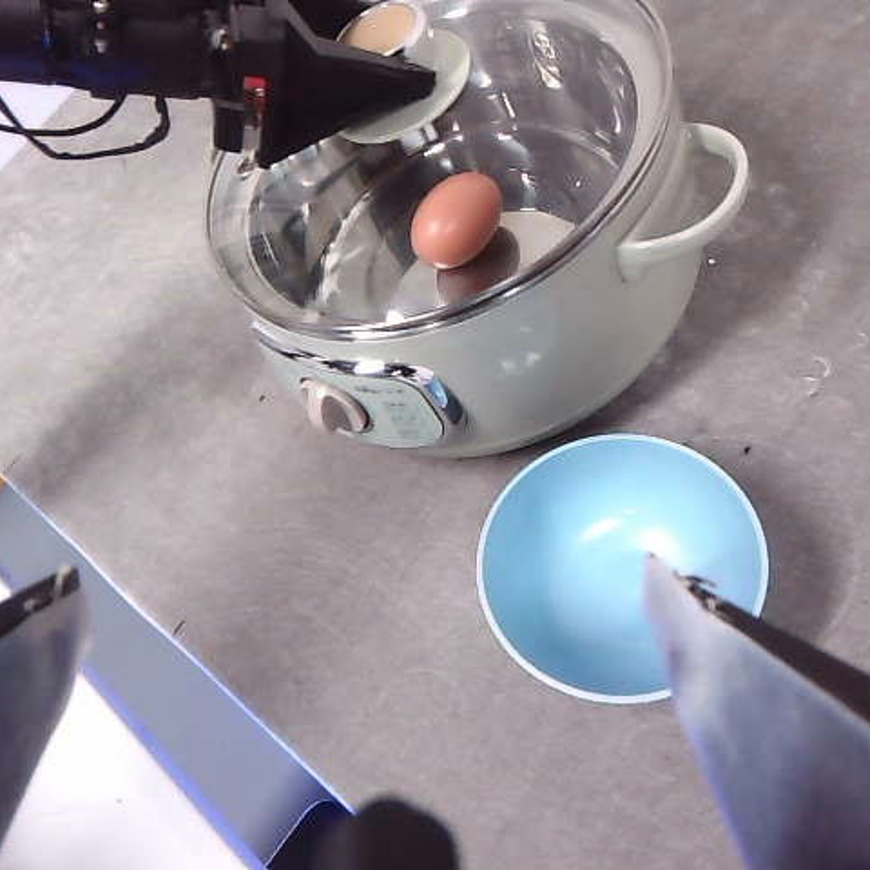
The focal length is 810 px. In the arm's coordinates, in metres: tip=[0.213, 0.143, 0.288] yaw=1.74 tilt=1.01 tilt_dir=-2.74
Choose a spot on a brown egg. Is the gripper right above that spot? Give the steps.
Brown egg: pixel (455, 218)
Where the gripper would land: (590, 841)
Offset right in the picture: about -0.017 m
Offset up in the picture: about 0.290 m
Picture right, in the arm's axes = (cos(yaw), sin(yaw)) = (cos(1.74), sin(1.74)) = (-0.168, 0.986)
Picture up, in the arm's axes = (-sin(yaw), cos(yaw)) = (-0.986, -0.168)
Move = offset right * picture right + offset up * picture up = -0.017 * (-0.168, 0.986) + 0.290 * (-0.986, -0.168) = (-0.283, -0.065) m
Goal = tip + move = (0.213, 0.143) + (-0.283, -0.065) = (-0.070, 0.078) m
Length of the move = sqrt((-0.283)^2 + (-0.065)^2) = 0.290 m
Lined up (within 0.02 m)? 0.290 >= 0.02, so no
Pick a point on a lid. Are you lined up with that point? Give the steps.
Lid: pixel (580, 107)
Where the gripper would land: (590, 841)
Offset right in the picture: about 0.056 m
Offset up in the picture: about 0.338 m
Picture right, in the arm's axes = (cos(yaw), sin(yaw)) = (cos(1.74), sin(1.74)) = (-0.168, 0.986)
Picture up, in the arm's axes = (-sin(yaw), cos(yaw)) = (-0.986, -0.168)
Move = offset right * picture right + offset up * picture up = 0.056 * (-0.168, 0.986) + 0.338 * (-0.986, -0.168) = (-0.343, -0.002) m
Goal = tip + move = (0.213, 0.143) + (-0.343, -0.002) = (-0.130, 0.141) m
Length of the move = sqrt((-0.343)^2 + (-0.002)^2) = 0.343 m
Lined up (within 0.02 m)? 0.343 >= 0.02, so no
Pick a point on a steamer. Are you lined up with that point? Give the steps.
Steamer: pixel (542, 363)
Where the gripper would land: (590, 841)
Offset right in the picture: about 0.017 m (measured parallel to the ground, though from here the point appears left of the landing spot)
Offset up in the picture: about 0.182 m
Picture right, in the arm's axes = (cos(yaw), sin(yaw)) = (cos(1.74), sin(1.74)) = (-0.168, 0.986)
Picture up, in the arm's axes = (-sin(yaw), cos(yaw)) = (-0.986, -0.168)
Move = offset right * picture right + offset up * picture up = 0.017 * (-0.168, 0.986) + 0.182 * (-0.986, -0.168) = (-0.182, -0.014) m
Goal = tip + move = (0.213, 0.143) + (-0.182, -0.014) = (0.031, 0.129) m
Length of the move = sqrt((-0.182)^2 + (-0.014)^2) = 0.183 m
Lined up (within 0.02 m)? 0.183 >= 0.02, so no
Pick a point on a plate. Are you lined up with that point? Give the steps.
Plate: pixel (504, 599)
Where the gripper would land: (590, 841)
Offset right in the picture: about -0.021 m
Offset up in the picture: about 0.098 m
Picture right, in the arm's axes = (cos(yaw), sin(yaw)) = (cos(1.74), sin(1.74)) = (-0.168, 0.986)
Picture up, in the arm's axes = (-sin(yaw), cos(yaw)) = (-0.986, -0.168)
Move = offset right * picture right + offset up * picture up = -0.021 * (-0.168, 0.986) + 0.098 * (-0.986, -0.168) = (-0.093, -0.037) m
Goal = tip + move = (0.213, 0.143) + (-0.093, -0.037) = (0.120, 0.106) m
Length of the move = sqrt((-0.093)^2 + (-0.037)^2) = 0.100 m
Lined up (within 0.02 m)? 0.100 >= 0.02, so no
